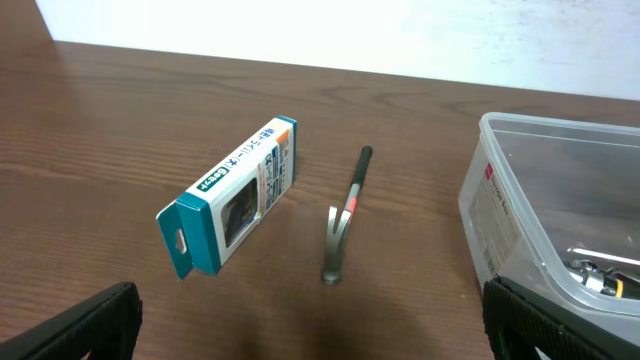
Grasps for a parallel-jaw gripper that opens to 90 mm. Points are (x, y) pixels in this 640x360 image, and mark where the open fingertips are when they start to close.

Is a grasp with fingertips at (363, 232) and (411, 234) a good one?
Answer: No

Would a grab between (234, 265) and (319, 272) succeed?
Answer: No

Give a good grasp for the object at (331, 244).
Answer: [[311, 241], [358, 250]]

